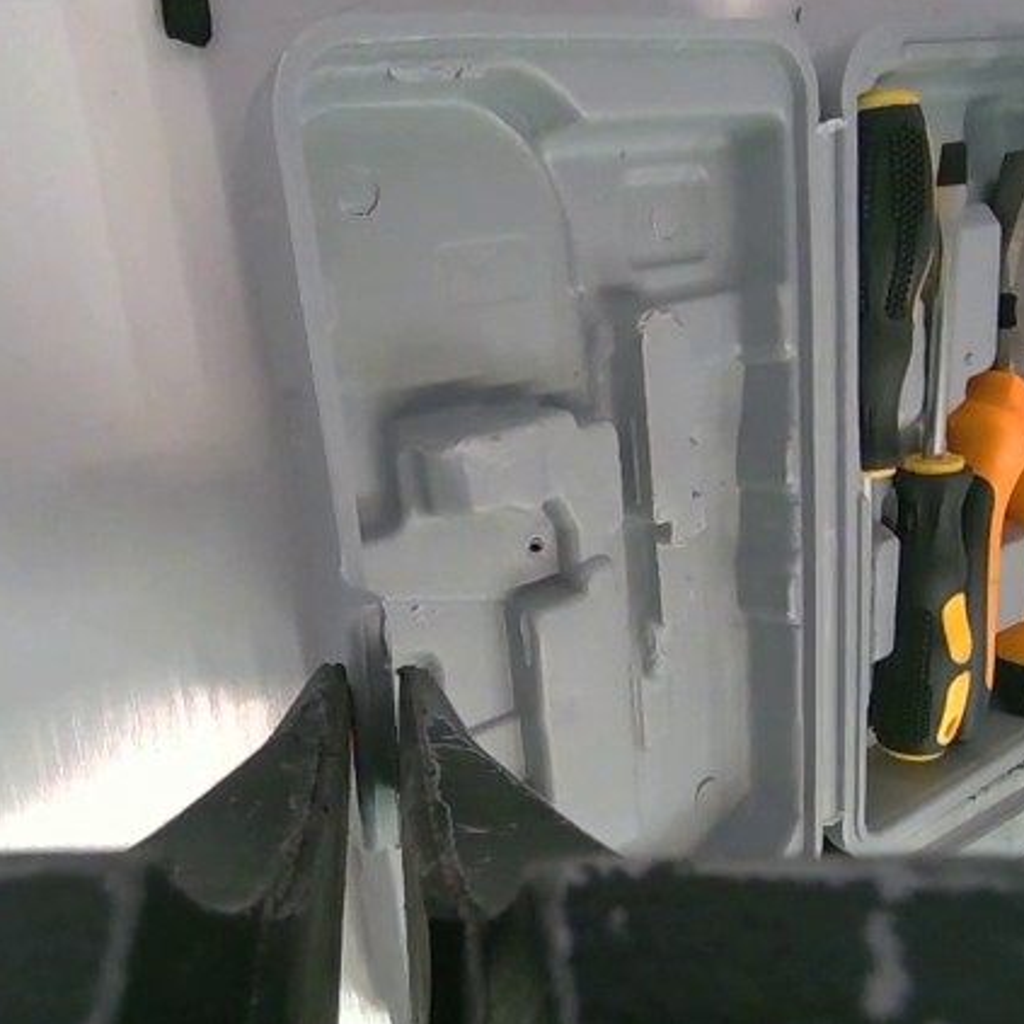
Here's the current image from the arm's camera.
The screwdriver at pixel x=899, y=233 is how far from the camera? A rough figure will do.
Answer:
about 20 cm
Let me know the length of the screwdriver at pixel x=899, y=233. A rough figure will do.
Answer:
about 8 cm
